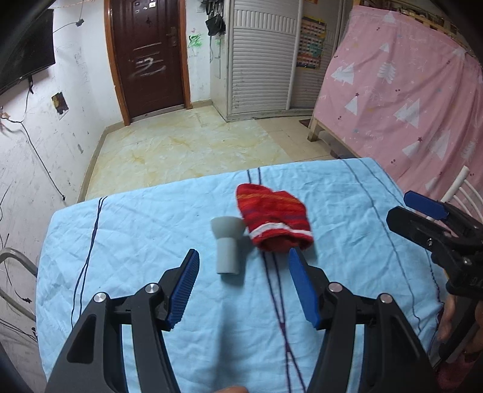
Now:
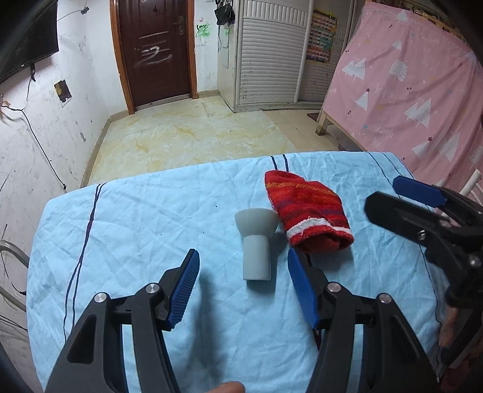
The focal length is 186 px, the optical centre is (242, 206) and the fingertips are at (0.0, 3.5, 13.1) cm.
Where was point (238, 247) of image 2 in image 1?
[214, 248]
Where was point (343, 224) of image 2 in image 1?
[305, 227]
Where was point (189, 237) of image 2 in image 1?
[175, 240]
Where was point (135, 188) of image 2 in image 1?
[131, 201]
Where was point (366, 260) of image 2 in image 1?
[331, 259]
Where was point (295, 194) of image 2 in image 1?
[260, 203]
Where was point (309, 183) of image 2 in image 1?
[276, 193]
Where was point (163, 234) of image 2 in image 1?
[155, 238]
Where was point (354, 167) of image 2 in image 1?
[326, 175]
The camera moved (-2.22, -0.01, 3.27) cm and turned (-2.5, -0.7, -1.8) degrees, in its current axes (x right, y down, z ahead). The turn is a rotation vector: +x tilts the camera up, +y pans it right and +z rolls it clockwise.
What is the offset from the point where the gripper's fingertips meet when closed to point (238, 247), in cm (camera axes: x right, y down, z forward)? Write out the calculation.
In image 1: (214, 248)
Lens distortion: small
With the camera's turn undone = (214, 248) rotated by (2.5, 0.7, 1.8) degrees = (215, 239)
Disparity in x = 215 - 238 = -23 px
Pixels from centre = 215 - 242 = -27 px
Depth = (focal length * move right - pixels from centre * move ahead) / disparity = (186 * (-2.22) - (-27) * 3.27) / (-23) = (-412.92 - (-88.29)) / (-23) = -324.63 / (-23) = 14.1 cm
Right of the camera = (x - centre x) * depth / focal length = (238 - 242) * 14.1 / 186 = -0.3 cm
Down from the camera = (y - centre y) * depth / focal length = (247 - 206) * 14.1 / 186 = 3.1 cm
From the fingertips = (right, down, depth) - fingertips = (-0.3, 3.1, 14.1) - (0.0, 3.5, 13.1) = (-0.3, -0.4, 1.0) cm
Between the fingers? maybe
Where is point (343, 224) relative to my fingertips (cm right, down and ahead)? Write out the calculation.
In image 1: (305, 227)
Lens distortion: too large to triangulate
Depth ~ 13.6 cm
Right of the camera ~ 8.3 cm
Down from the camera ~ 1.5 cm
From the fingertips = (right, down, depth) - fingertips = (8.3, 1.5, 13.6) - (0.0, 3.5, 13.1) = (8.3, -2.0, 0.5) cm
Between the fingers? no
